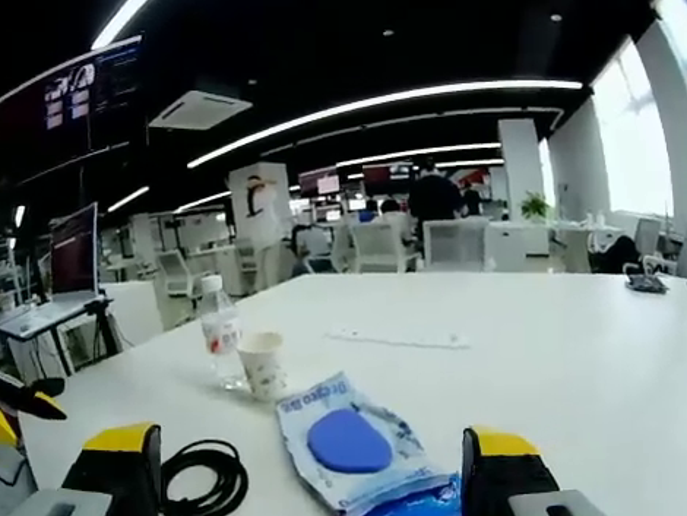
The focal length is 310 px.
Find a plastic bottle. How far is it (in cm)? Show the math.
Pixel: (215, 310)
Edges: (204, 335), (240, 329)
Apparent span = √((240 − 204)² + (335 − 329)²) = 36 px
Actual span ≈ 5.6 cm
Depth = focal length × actual span / apparent span = 310 × 5.6 / 36 = 48.2 cm
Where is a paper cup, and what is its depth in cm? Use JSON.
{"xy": [260, 358], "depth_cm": 39.5}
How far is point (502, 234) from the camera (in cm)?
252.4
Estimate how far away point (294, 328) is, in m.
0.704
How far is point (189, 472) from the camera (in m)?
0.281
